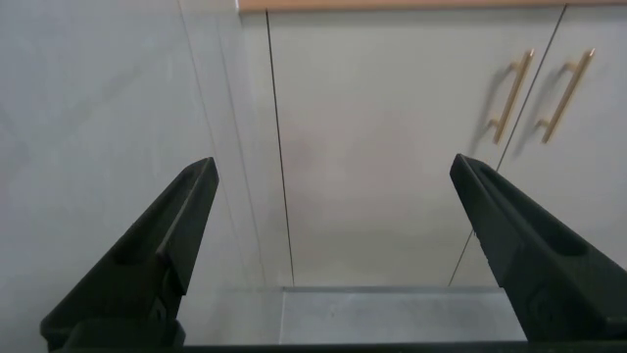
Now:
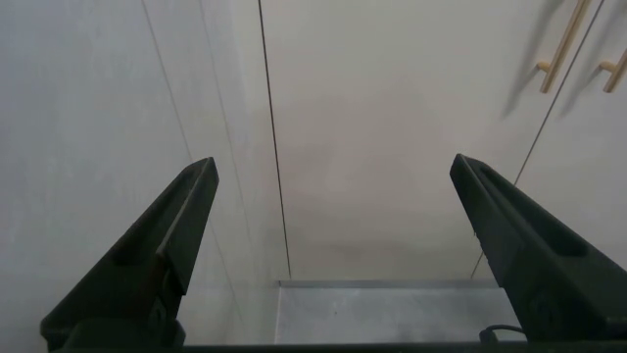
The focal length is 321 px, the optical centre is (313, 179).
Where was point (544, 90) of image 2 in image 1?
[495, 142]
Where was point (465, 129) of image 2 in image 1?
[437, 168]
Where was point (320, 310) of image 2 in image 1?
[321, 313]
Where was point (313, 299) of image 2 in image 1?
[314, 304]
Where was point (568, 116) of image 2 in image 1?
[519, 157]
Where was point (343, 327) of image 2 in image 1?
[340, 329]
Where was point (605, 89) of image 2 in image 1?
[543, 140]
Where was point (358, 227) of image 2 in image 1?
[351, 244]
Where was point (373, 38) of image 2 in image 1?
[360, 105]
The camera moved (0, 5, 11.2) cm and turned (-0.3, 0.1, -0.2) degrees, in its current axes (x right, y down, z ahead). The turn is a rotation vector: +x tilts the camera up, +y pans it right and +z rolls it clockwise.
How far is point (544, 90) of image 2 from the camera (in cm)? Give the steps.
In image 1: (495, 142)
Lens distortion: small
Corrected for the turn = (495, 142) rotated by (0.3, -0.1, 0.2) degrees = (495, 141)
Shift in y = 141 - 90 = 51 px
Pixels from centre = 141 - 179 = -38 px
Depth = (focal length * move down - pixels from centre * move ahead) / shift = (321 * 5 - (-38) * 11.2) / 51 = (1605 - (-425.6)) / 51 = 2030.6 / 51 = 39.8 cm
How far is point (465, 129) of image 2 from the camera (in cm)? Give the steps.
In image 1: (437, 168)
Lens distortion: small
Corrected for the turn = (437, 168) rotated by (0.3, -0.1, 0.2) degrees = (436, 167)
Shift in y = 167 - 129 = 38 px
Pixels from centre = 167 - 179 = -12 px
Depth = (focal length * move down - pixels from centre * move ahead) / shift = (321 * 5 - (-12) * 11.2) / 38 = (1605 - (-134.4)) / 38 = 1739.4 / 38 = 45.8 cm
